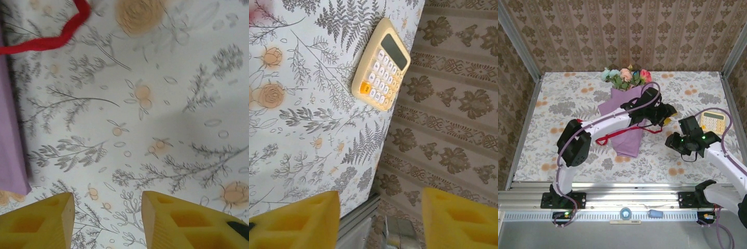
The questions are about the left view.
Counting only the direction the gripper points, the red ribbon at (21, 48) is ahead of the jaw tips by 6.0 in.
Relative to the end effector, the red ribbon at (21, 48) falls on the left.
